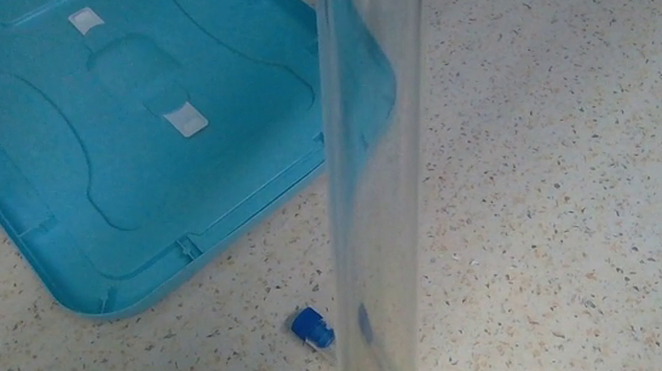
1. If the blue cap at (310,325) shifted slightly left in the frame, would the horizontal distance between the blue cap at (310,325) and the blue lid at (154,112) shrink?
Yes
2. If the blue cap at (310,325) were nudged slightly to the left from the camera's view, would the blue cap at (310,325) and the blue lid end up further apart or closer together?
Closer together
